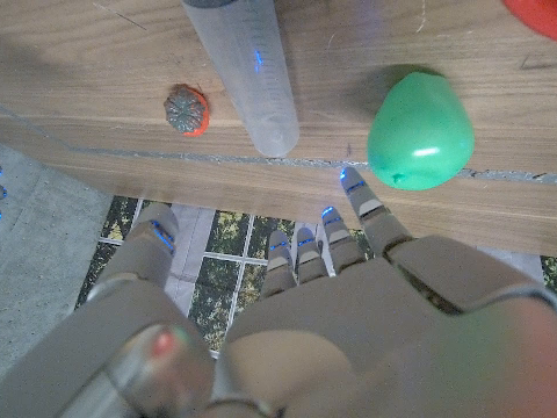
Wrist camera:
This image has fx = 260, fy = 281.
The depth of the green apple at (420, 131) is 15.8 cm.
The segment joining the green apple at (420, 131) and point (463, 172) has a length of 15.8 cm.
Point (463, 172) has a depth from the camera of 26.7 cm.
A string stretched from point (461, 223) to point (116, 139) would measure 56.6 cm.
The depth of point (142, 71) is 27.2 cm.
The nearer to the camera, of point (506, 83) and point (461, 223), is point (506, 83).
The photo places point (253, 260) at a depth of 62.1 cm.
